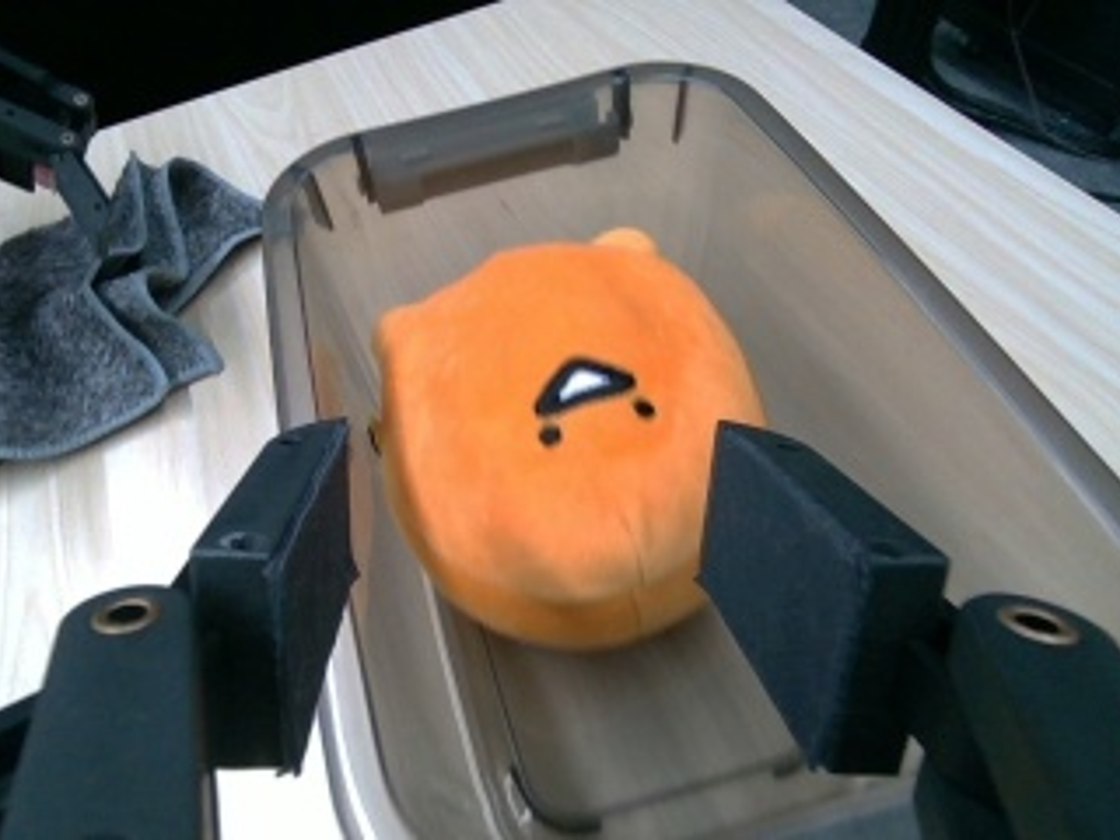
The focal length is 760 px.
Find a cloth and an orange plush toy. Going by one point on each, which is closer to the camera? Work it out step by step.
Cloth: pixel (61, 348), depth ~ 36.9 cm
Orange plush toy: pixel (565, 369), depth ~ 20.9 cm
Depths: 20.9 < 36.9
Answer: orange plush toy
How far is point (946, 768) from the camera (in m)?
0.066
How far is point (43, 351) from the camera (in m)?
0.372
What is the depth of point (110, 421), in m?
0.358
